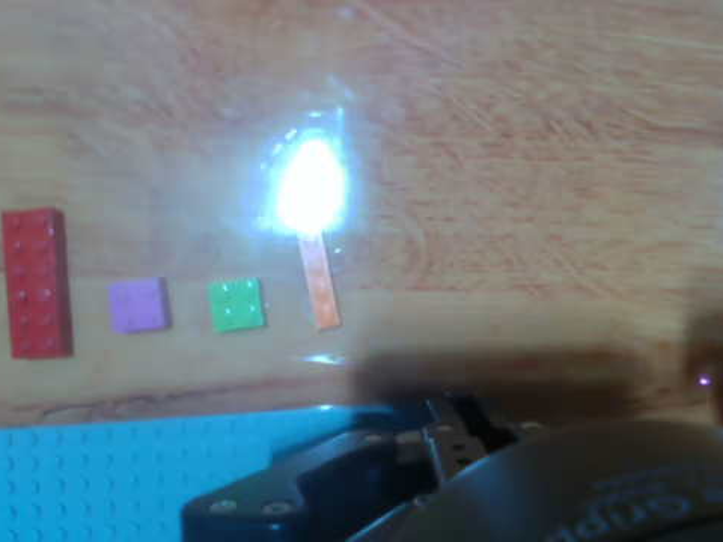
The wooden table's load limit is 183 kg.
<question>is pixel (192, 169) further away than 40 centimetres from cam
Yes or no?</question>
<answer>No.</answer>
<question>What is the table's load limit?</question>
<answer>183 kg</answer>
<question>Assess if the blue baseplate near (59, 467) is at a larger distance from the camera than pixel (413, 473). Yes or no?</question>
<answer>Yes.</answer>
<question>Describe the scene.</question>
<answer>Several colourful toy building bricks are lined up on a wooden surface, with a studded baseplate at the lower left. A dark gripper reaches in from the bottom right. A bright glare of light reflects off the surface near the middle.</answer>
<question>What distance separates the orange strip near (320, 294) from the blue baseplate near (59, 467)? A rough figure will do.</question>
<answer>approx 10 centimetres</answer>
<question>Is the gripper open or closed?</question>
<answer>The gripper looks closed, with its fingers close together.</answer>
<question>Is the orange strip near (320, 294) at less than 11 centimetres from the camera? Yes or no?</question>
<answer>No.</answer>
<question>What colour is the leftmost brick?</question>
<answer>The leftmost brick is red.</answer>
